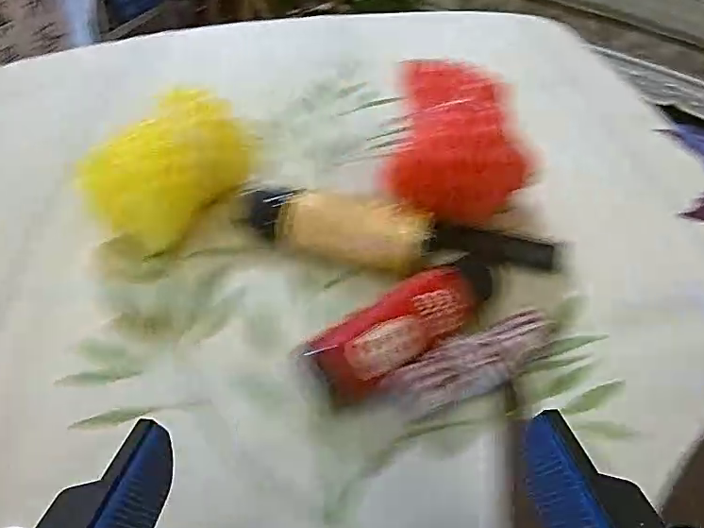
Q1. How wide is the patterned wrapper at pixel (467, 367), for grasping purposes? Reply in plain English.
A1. Approximately 19 mm.

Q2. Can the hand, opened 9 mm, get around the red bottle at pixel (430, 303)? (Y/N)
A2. N

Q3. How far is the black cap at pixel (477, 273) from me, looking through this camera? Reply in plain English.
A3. Estimated at 188 mm.

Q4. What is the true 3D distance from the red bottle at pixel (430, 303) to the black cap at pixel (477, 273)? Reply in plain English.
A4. That's roughly 25 mm.

